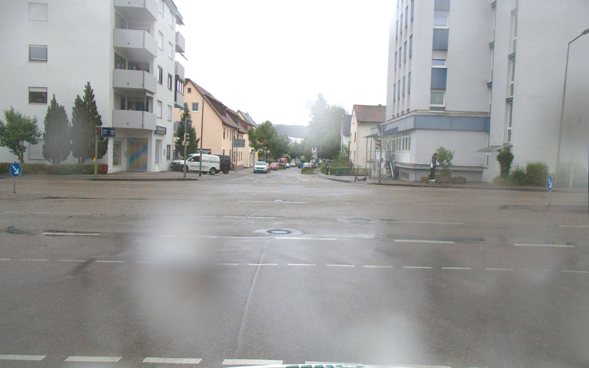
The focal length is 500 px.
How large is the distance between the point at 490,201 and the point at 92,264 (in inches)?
708

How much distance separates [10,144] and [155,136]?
10801 mm

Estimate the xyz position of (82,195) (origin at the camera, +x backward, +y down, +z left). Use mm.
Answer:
(-21627, 617, 9458)

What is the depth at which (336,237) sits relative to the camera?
40.6 ft

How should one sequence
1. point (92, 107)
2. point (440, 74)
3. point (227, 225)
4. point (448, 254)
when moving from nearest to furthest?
point (448, 254), point (227, 225), point (92, 107), point (440, 74)

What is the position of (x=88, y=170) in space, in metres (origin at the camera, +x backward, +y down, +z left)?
(-32.74, -0.63, 13.96)

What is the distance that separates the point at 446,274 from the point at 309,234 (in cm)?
489

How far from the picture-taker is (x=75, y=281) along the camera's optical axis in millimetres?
7442

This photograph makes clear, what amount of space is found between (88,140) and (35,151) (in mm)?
5249

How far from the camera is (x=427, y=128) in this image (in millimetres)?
37235

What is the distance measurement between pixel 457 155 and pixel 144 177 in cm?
2276

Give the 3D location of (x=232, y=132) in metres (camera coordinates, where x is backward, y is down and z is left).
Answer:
(-76.06, -7.18, 10.27)

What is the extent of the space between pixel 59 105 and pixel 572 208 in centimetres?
2993

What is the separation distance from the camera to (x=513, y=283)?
301 inches

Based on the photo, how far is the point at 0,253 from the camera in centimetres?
998

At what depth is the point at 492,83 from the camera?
3615cm

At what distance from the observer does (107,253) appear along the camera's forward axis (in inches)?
397

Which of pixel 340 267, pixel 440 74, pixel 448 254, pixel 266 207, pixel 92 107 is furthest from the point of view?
pixel 440 74

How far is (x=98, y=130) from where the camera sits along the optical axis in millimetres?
30719

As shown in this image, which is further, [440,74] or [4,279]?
[440,74]

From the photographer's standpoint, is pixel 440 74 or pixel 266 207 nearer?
pixel 266 207

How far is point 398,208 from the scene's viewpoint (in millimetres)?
18879

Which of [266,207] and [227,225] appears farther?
[266,207]
